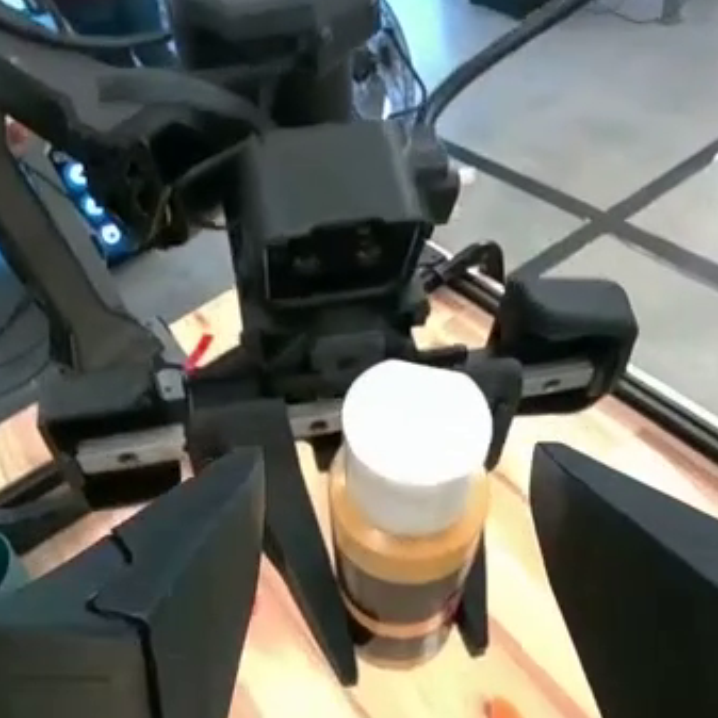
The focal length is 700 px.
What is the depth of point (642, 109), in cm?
259.1
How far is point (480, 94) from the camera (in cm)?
292.5
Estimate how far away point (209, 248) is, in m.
2.35
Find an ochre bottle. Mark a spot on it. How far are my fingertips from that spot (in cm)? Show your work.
Where the fingertips would meet: pixel (415, 480), depth ≈ 10.9 cm
Ochre bottle: pixel (405, 476), depth ≈ 11.9 cm
Ahead = object depth - fingertip depth = 11.9 - 10.9 = 1.0 cm
Right of the fingertips ≈ -0.1 cm
Down from the fingertips ≈ 0.1 cm
Straight-line distance = √(ahead² + right² + down²) = √(1.0² + (-0.1)² + 0.1²) = 1.0 cm
